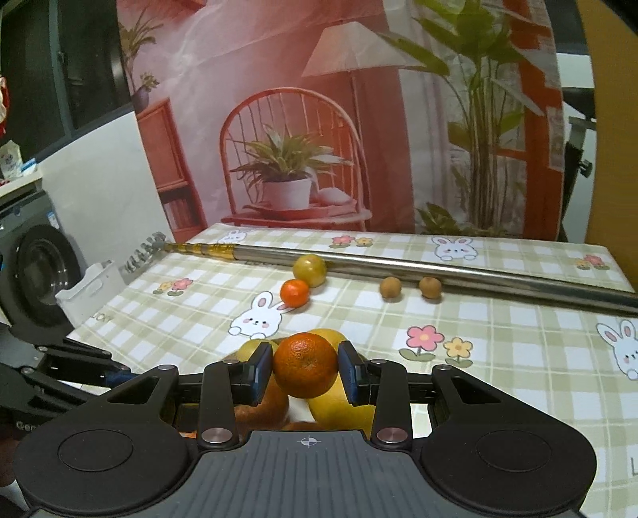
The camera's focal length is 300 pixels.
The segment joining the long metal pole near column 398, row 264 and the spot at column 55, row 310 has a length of one hundred forty-six centimetres.
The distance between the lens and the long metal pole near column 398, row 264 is forty-one centimetres.
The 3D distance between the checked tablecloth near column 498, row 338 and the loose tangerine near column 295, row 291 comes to twenty-six centimetres.
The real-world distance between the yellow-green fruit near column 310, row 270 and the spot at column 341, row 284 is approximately five centimetres.
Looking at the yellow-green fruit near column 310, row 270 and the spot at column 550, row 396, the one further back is the yellow-green fruit near column 310, row 270.
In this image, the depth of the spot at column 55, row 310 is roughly one hundred three centimetres.
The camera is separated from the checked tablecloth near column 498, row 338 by twenty-eight centimetres.
